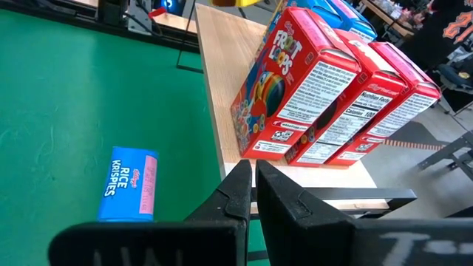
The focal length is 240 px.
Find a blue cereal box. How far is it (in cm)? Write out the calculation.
Position in the image: (127, 203)
Edge pixels: (106, 183), (154, 187)
Size in the image = sqrt((154 - 106)^2 + (187 - 183)^2) = 48 px
Real size: about 3.8 cm
Depth = focal length * real size / size in the image = 240 * 3.8 / 48 = 19.0 cm
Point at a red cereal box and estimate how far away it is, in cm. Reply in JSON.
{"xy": [417, 97], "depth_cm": 20.5}
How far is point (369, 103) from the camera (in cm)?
19.6
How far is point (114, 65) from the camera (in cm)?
46.5
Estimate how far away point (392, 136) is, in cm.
251.8
